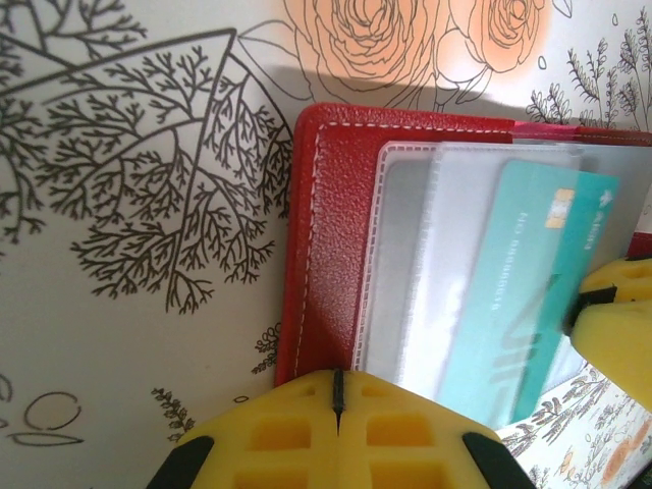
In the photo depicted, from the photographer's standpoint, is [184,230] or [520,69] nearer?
[184,230]

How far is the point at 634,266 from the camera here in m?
0.141

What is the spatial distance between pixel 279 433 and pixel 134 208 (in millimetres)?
47

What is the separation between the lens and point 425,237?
8.7 cm

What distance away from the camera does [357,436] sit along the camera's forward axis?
6.4cm

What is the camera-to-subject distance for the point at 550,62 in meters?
0.109

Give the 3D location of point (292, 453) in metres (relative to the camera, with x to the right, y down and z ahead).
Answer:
(-0.006, 0.032, 0.060)

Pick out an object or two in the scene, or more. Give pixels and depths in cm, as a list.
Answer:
- open red card holder (326, 255): 7.7 cm

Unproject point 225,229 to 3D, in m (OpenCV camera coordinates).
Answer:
(-0.019, -0.003, 0.071)

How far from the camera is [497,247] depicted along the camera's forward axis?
0.101 m

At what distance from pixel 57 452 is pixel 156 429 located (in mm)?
16

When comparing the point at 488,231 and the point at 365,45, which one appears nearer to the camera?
the point at 365,45

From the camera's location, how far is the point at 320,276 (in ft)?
0.255

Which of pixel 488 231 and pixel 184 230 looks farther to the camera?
pixel 488 231

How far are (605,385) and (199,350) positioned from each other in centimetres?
24.0

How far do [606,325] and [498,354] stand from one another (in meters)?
0.034

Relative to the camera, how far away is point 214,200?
6.9cm

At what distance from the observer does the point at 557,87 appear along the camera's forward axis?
115 mm
